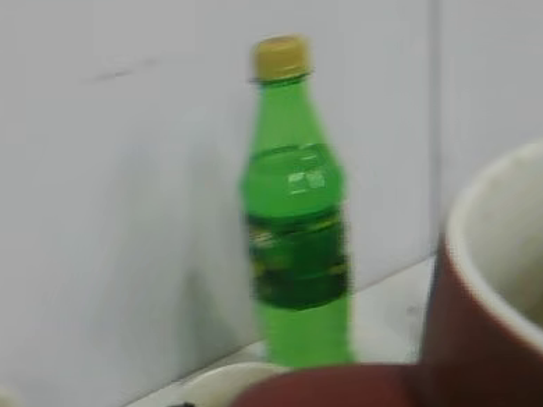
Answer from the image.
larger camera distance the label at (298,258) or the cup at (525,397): The label
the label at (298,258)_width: 5.2 centimetres
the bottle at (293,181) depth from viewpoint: 36.3 centimetres
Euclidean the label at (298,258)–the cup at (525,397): 31.2 centimetres
